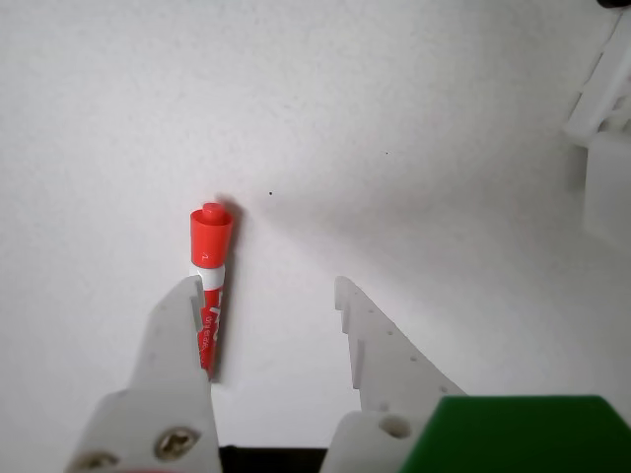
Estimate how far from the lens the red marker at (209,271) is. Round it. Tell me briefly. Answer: It's about 16 cm away.
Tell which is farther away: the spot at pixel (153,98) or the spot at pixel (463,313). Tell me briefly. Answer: That would be the spot at pixel (463,313).
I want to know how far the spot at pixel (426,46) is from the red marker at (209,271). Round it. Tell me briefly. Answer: That's roughly 13 cm.
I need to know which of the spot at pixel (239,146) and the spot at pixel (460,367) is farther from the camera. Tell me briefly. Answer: It would be the spot at pixel (460,367).
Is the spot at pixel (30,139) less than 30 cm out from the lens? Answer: yes
